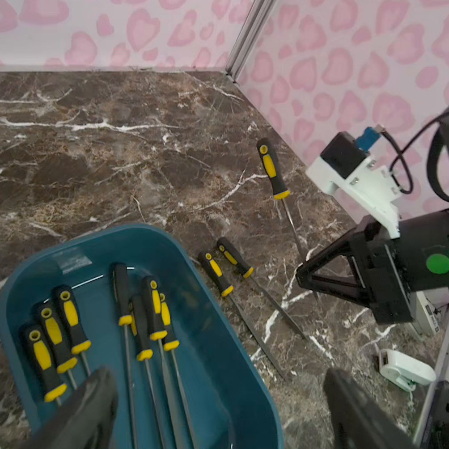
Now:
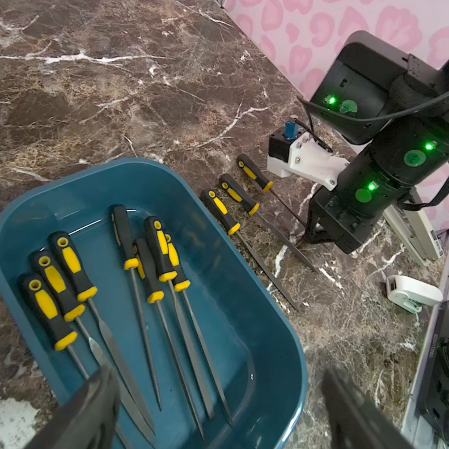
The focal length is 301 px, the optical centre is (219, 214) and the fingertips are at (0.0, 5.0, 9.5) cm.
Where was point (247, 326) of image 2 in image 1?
[230, 391]
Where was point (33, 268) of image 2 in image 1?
[35, 319]
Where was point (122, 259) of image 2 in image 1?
[117, 315]
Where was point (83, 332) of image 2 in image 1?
[73, 384]
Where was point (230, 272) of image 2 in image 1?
[218, 335]
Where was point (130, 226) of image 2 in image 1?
[128, 284]
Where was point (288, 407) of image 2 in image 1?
out of view
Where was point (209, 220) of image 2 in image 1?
[200, 283]
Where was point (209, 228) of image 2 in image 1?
[200, 291]
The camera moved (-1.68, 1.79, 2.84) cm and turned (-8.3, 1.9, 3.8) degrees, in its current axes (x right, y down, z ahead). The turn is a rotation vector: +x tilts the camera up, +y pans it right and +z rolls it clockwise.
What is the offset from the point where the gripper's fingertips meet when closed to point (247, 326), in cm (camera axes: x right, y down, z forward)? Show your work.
In image 1: (230, 391)
Lens distortion: small
Corrected for the turn = (230, 391) rotated by (8.3, -1.9, -3.8) degrees = (229, 336)
Disparity in x = 229 - 247 = -18 px
Pixels from centre = 229 - 219 = 10 px
Depth = (focal length · move right - pixels from centre · move ahead) / disparity = (301 · (-1.68) - 10 · 2.84) / (-18) = (-505.68 - 28.4) / (-18) = -534.08 / (-18) = 29.7 cm
Right of the camera ≈ 2.8 cm
Down from the camera ≈ 10.3 cm
Offset = (right, down, depth) - fingertips = (2.8, 10.3, 29.7) - (0.0, 5.0, 9.5) = (2.8, 5.3, 20.2) cm
Between the fingers? no
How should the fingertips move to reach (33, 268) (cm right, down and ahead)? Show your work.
In image 1: (35, 319)
Lens distortion: small, but non-square pixels can throw off triangulation
Depth by eye ≈ 24.9 cm
Right of the camera ≈ -15.4 cm
Down from the camera ≈ 4.2 cm
Offset = (right, down, depth) - fingertips = (-15.4, 4.2, 24.9) - (0.0, 5.0, 9.5) = (-15.4, -0.8, 15.4) cm
Between the fingers? no
